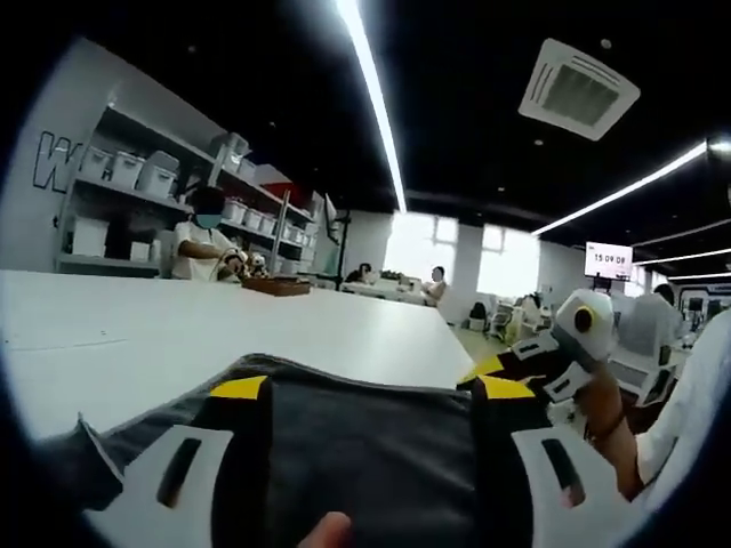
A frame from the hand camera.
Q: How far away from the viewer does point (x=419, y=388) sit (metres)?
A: approximately 0.30 metres
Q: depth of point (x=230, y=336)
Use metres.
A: approximately 0.40 metres
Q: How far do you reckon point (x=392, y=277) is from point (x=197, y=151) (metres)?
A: approximately 3.29 metres
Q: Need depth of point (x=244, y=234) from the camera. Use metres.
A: approximately 2.94 metres
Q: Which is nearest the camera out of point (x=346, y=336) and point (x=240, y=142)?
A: point (x=346, y=336)
